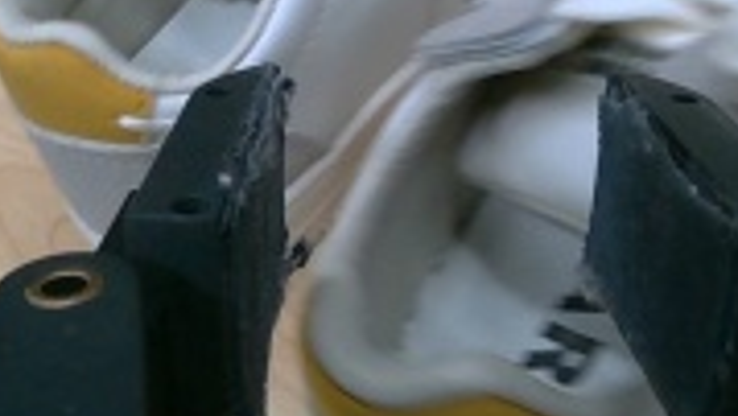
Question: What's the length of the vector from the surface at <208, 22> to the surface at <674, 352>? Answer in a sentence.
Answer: The distance of the surface at <208, 22> from the surface at <674, 352> is about 137 mm.

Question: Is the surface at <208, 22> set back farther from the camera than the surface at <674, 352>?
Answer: Yes.

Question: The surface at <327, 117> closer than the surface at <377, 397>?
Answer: No.

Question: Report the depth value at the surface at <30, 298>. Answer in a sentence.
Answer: The surface at <30, 298> lies at roughly 69 mm from the camera.

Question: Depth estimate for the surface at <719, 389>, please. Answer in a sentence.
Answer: The photo places the surface at <719, 389> at a depth of 78 mm.

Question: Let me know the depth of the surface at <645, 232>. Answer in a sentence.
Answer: Relative to the camera, the surface at <645, 232> sits at a depth of 90 mm.

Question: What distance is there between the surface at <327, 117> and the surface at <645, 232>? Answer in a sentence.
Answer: Between the surface at <327, 117> and the surface at <645, 232>, the distance is 86 mm.

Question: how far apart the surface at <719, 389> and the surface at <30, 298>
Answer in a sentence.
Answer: The segment joining the surface at <719, 389> and the surface at <30, 298> has a length of 57 mm.

